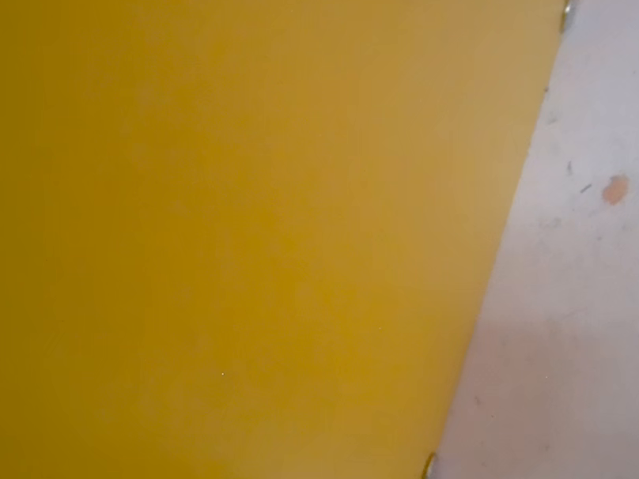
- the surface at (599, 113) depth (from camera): 6.7 in
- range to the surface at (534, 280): 6.3 in
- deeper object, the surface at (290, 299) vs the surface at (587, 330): the surface at (587, 330)
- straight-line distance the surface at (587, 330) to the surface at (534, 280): 0.7 in
